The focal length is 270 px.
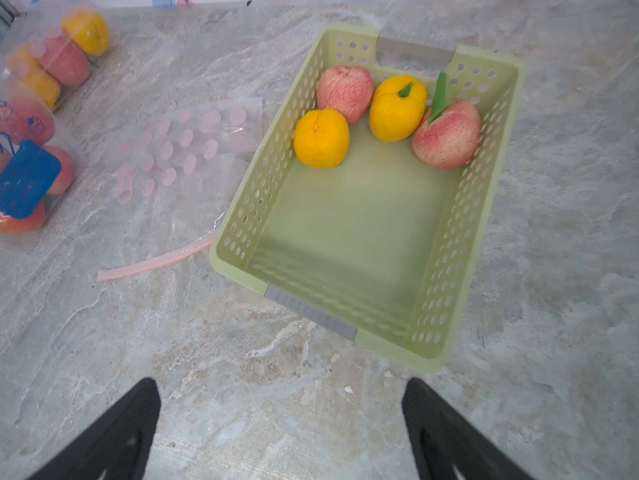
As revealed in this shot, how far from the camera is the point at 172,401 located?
0.916ft

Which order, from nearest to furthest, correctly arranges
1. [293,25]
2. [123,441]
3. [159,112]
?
[123,441] → [159,112] → [293,25]

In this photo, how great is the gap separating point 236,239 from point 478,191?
23.7 centimetres

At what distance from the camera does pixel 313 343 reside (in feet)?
0.984

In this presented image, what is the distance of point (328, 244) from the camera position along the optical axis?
0.331 m

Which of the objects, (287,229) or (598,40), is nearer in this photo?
(287,229)

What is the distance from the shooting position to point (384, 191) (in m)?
0.352

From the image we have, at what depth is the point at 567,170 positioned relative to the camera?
1.173 feet

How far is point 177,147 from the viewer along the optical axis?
37.8cm

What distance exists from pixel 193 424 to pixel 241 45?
518 mm

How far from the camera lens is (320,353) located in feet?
0.975

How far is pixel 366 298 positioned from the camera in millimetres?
312

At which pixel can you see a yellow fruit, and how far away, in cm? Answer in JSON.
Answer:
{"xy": [398, 107], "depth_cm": 32.5}

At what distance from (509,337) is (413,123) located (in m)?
0.237

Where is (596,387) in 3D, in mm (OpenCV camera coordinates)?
(254, 128, 290)

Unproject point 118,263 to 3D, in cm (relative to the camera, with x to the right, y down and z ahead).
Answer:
(-26.9, 2.8, 32.5)

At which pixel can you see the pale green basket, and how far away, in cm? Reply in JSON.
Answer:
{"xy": [232, 233], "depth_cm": 26.3}

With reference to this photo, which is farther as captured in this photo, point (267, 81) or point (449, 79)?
point (267, 81)

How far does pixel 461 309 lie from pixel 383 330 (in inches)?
3.75
